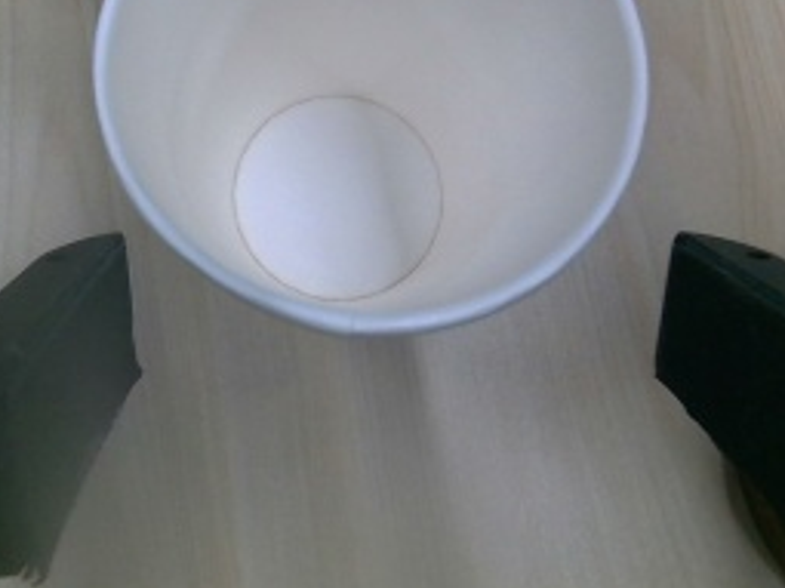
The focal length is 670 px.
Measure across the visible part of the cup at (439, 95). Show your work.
Physical size ≈ 8.0 cm
Edges: (96, 95), (648, 95)
Size in pixels = 648 - 96 = 552 px
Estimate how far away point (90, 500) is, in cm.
16.7
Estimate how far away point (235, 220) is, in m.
0.176
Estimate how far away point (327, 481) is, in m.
0.171
